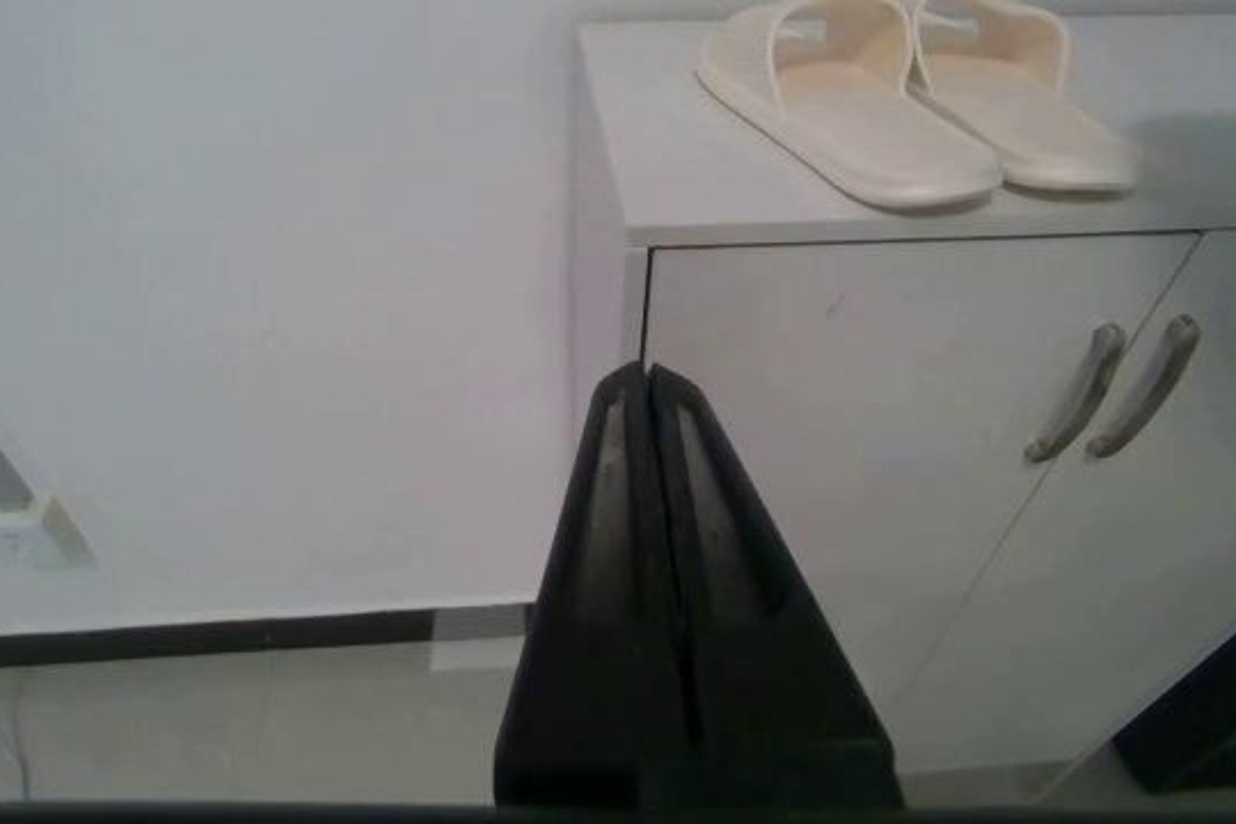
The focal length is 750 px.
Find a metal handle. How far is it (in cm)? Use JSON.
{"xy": [1179, 335], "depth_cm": 31.8}
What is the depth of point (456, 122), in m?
0.483
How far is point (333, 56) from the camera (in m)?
0.449
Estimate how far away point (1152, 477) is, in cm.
40.0
